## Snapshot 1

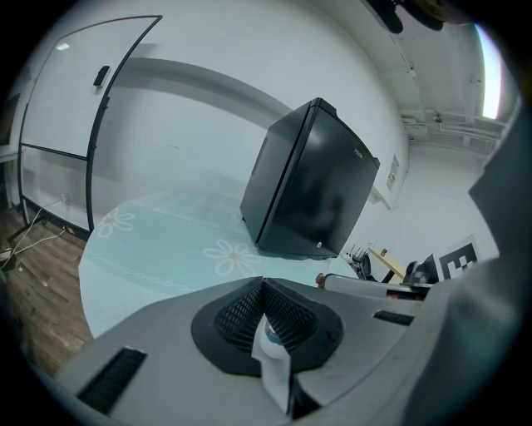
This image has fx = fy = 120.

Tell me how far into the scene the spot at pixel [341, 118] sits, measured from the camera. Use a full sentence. The spot at pixel [341, 118] lies at roughly 813 mm from the camera.
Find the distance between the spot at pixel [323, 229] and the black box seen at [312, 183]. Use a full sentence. Measured point to point, the spot at pixel [323, 229] and the black box seen at [312, 183] are 176 mm apart.
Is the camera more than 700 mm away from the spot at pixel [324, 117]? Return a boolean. false
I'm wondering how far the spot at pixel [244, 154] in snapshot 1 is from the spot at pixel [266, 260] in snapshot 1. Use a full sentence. The estimated distance from the spot at pixel [244, 154] in snapshot 1 to the spot at pixel [266, 260] in snapshot 1 is 726 mm.
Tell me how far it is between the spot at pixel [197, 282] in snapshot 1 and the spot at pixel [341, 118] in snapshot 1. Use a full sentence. The straight-line distance between the spot at pixel [197, 282] in snapshot 1 and the spot at pixel [341, 118] in snapshot 1 is 1357 mm.
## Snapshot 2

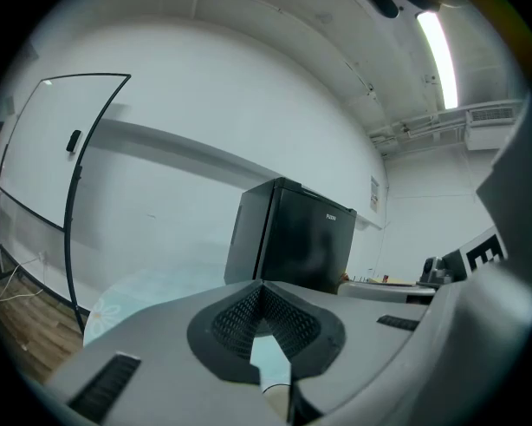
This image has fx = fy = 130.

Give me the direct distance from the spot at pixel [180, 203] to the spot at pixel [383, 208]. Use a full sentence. Between the spot at pixel [180, 203] and the spot at pixel [383, 208], the distance is 3090 mm.
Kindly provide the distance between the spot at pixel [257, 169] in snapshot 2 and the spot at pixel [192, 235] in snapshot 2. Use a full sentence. Measured in 3D, the distance from the spot at pixel [257, 169] in snapshot 2 to the spot at pixel [192, 235] in snapshot 2 is 630 mm.
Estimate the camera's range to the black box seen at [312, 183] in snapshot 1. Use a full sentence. The distance from the camera to the black box seen at [312, 183] in snapshot 1 is 326 mm.
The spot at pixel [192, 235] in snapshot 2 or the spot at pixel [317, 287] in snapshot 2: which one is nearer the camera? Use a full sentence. For the spot at pixel [192, 235] in snapshot 2 versus the spot at pixel [317, 287] in snapshot 2, closer to the camera is the spot at pixel [317, 287] in snapshot 2.
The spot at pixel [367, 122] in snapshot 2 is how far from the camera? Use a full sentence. Looking through the camera, the spot at pixel [367, 122] in snapshot 2 is about 1585 mm away.
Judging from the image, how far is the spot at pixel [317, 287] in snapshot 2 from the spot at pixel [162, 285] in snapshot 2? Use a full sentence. The real-world distance between the spot at pixel [317, 287] in snapshot 2 and the spot at pixel [162, 285] in snapshot 2 is approximately 611 mm.
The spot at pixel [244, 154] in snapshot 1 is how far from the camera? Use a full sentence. The distance from the camera to the spot at pixel [244, 154] in snapshot 1 is 814 mm.
